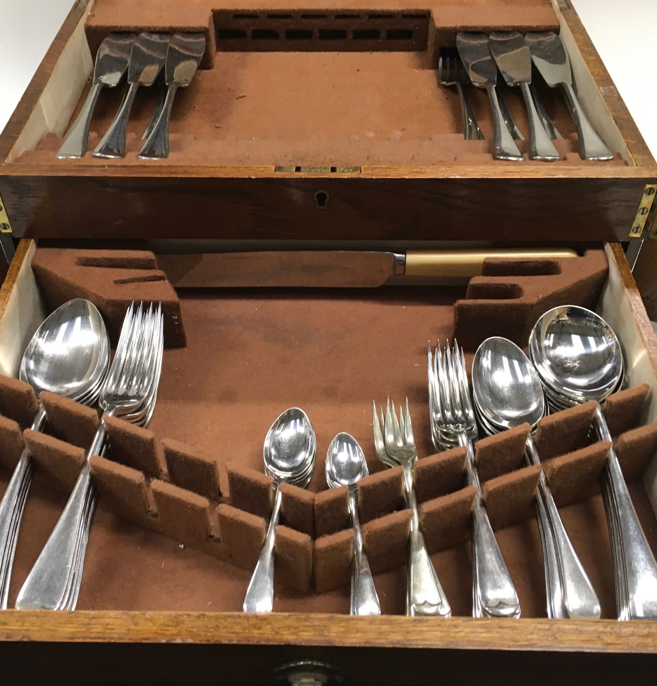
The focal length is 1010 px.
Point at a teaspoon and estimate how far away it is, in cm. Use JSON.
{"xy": [282, 469], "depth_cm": 58.4}
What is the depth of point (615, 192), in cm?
63.3
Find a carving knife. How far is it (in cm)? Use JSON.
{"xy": [335, 268], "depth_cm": 67.6}
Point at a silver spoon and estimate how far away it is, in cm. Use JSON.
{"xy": [513, 409], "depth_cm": 60.7}
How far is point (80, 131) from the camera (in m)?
0.696
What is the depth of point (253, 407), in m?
0.627
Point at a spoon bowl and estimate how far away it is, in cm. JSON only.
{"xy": [68, 352], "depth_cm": 62.6}
